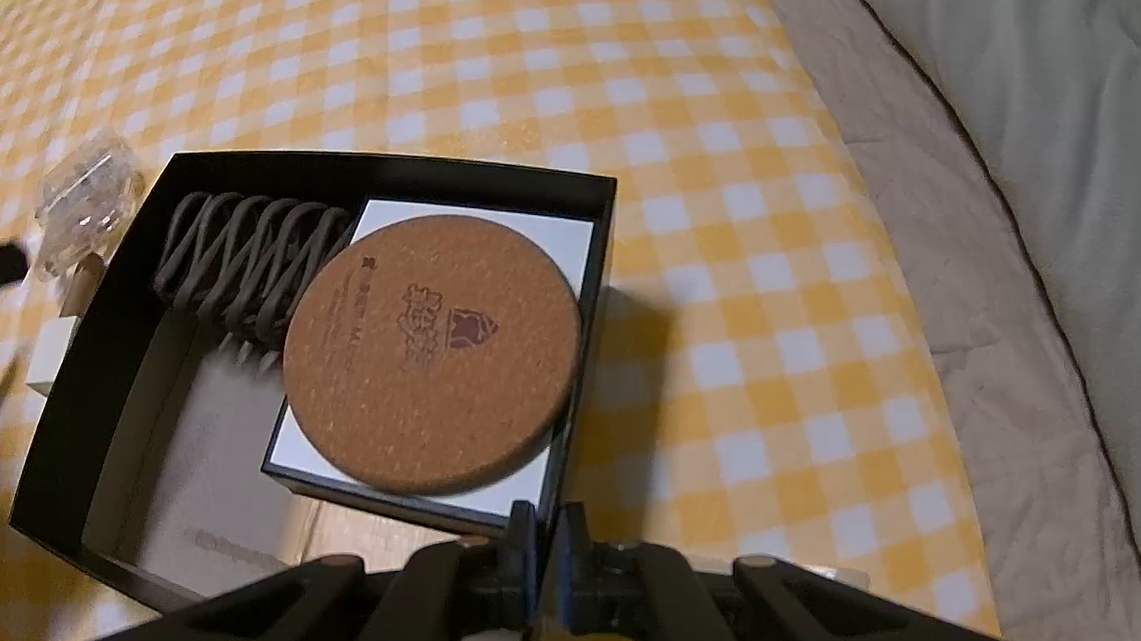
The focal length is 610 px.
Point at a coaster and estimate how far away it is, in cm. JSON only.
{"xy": [435, 340], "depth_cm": 19.0}
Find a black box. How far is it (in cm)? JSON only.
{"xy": [113, 392], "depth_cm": 21.2}
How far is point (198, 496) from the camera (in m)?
0.23
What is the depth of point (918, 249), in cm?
27.1
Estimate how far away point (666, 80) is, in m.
0.31
